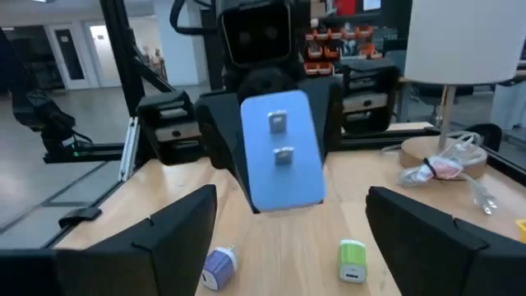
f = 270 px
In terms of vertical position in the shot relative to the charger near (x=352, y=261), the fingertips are further up.
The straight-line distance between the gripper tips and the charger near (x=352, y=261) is 22.1 cm.
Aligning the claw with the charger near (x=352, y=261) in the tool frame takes 8.5 cm to the right and 15.8 cm down.
